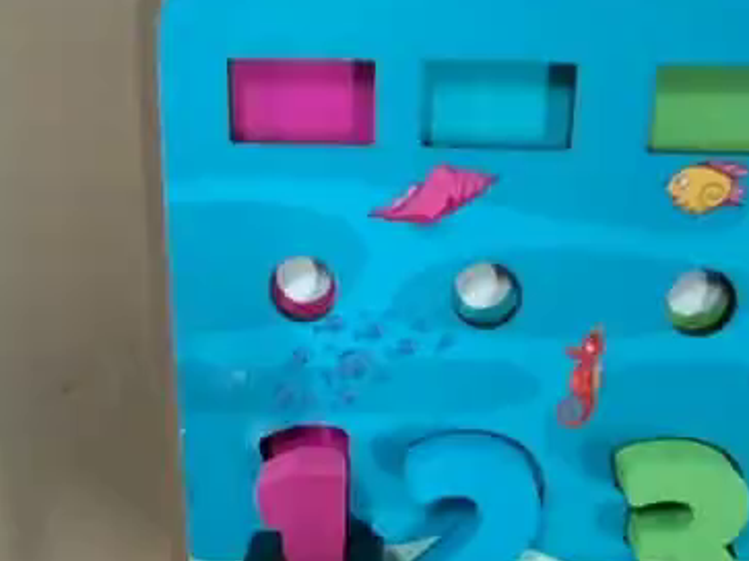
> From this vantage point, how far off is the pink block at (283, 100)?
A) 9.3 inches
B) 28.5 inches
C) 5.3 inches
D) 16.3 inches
C
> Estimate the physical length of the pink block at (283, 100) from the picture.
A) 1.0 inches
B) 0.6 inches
A
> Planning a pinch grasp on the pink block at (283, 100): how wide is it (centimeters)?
1.4 centimeters.
